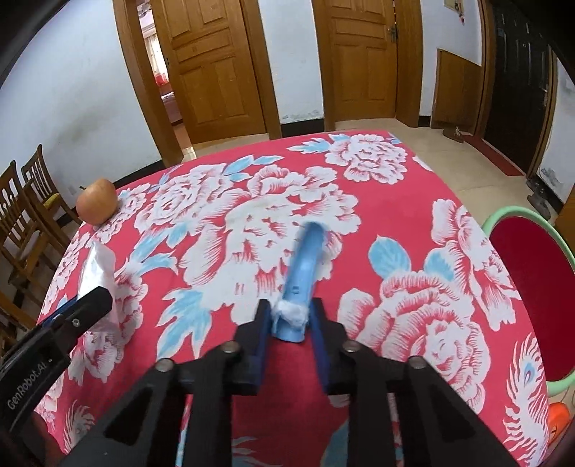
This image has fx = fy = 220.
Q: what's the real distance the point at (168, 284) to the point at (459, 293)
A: about 22 cm
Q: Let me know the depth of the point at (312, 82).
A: about 127 cm
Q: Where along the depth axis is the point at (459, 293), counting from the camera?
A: about 12 cm
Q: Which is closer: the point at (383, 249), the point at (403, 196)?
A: the point at (383, 249)
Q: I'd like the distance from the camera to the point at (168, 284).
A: about 16 cm
